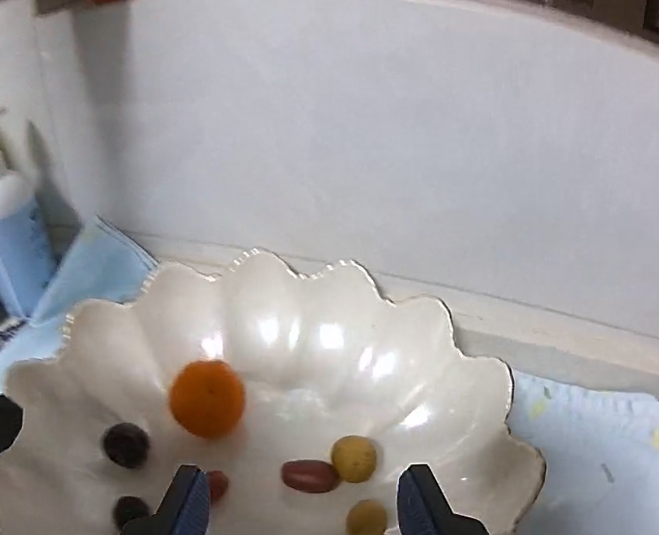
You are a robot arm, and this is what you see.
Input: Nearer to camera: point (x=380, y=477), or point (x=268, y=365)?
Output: Point (x=380, y=477).
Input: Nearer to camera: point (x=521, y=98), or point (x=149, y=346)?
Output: Point (x=521, y=98).
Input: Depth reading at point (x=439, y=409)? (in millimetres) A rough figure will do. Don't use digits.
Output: Two hundred sixty-two millimetres.
